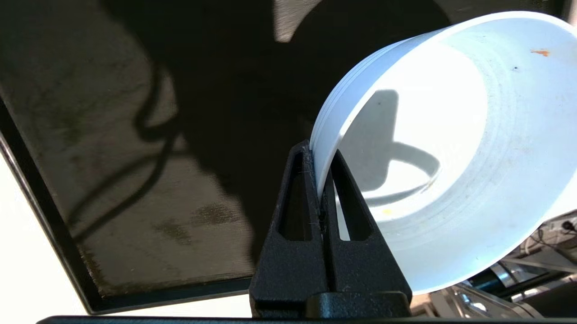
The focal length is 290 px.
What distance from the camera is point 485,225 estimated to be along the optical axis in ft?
0.495

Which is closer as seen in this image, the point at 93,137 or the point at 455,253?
the point at 455,253

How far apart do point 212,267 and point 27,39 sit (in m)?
0.194

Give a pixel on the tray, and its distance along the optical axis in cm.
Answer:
[112,180], 20.1 cm

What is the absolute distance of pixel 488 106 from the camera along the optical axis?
14.9 cm

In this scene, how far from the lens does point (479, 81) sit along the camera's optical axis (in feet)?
0.469

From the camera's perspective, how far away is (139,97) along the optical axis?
0.596ft

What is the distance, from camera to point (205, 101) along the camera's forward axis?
0.187 m

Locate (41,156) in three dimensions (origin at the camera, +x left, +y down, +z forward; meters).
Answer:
(0.162, -0.007, 0.189)

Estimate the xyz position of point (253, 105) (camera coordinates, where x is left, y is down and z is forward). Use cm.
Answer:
(2.2, -4.1, 19.2)

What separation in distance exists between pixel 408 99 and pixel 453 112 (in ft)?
0.088

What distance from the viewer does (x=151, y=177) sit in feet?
0.667

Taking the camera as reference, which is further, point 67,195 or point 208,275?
point 208,275

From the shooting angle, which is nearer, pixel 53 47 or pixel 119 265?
pixel 53 47

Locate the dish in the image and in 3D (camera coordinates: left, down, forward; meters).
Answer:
(451, 135), at (-0.091, -0.018, 0.160)

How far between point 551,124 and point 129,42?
0.222 metres

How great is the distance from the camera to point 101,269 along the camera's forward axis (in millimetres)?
228

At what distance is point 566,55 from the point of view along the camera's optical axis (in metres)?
0.103

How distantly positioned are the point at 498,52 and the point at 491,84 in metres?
0.023
